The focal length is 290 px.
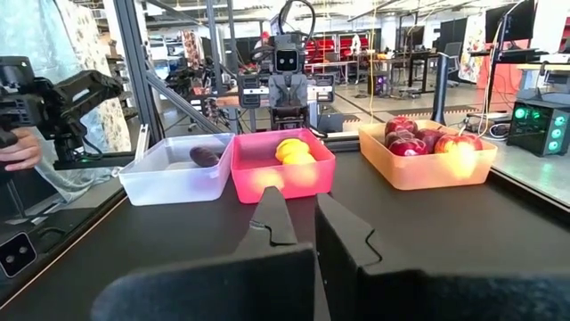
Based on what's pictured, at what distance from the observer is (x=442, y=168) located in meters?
0.52

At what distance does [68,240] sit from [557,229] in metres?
0.69

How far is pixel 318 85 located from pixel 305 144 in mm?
136

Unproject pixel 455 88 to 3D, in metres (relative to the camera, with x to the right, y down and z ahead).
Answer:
(2.728, -1.137, 4.582)

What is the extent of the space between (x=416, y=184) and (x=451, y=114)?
3679mm

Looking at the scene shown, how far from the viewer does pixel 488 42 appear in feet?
10.57

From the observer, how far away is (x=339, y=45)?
4.31 m

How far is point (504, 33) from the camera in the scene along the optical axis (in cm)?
307.0

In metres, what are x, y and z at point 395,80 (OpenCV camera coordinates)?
(1.761, -1.251, 4.552)

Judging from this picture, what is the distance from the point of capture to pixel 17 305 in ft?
1.04

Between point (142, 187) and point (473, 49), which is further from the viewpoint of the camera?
point (473, 49)

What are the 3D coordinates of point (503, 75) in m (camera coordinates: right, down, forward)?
(2.684, -1.037, 3.510)

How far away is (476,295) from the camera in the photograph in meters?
0.04

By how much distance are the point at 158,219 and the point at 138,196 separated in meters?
0.09

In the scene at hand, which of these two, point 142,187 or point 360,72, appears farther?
point 360,72

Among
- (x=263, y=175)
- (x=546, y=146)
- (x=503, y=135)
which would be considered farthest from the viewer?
(x=503, y=135)

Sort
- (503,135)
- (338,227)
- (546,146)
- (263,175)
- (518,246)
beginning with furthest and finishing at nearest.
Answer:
1. (503,135)
2. (546,146)
3. (263,175)
4. (518,246)
5. (338,227)

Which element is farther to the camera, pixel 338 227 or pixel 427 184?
pixel 427 184

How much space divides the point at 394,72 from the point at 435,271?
500.9 centimetres

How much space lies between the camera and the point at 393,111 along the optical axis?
3640mm

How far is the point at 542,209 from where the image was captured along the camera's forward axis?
436mm

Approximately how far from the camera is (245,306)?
43mm

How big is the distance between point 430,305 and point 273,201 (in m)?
0.06
